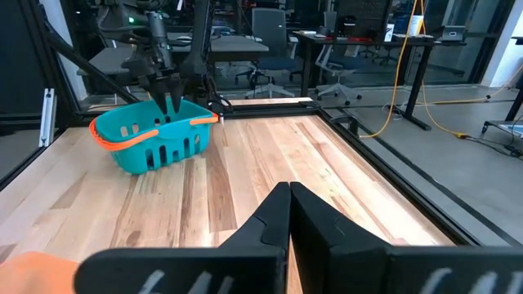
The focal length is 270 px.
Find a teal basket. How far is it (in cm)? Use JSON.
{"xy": [149, 139], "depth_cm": 49.0}
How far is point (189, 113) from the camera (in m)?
0.654
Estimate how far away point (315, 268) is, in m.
0.070
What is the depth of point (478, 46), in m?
4.461
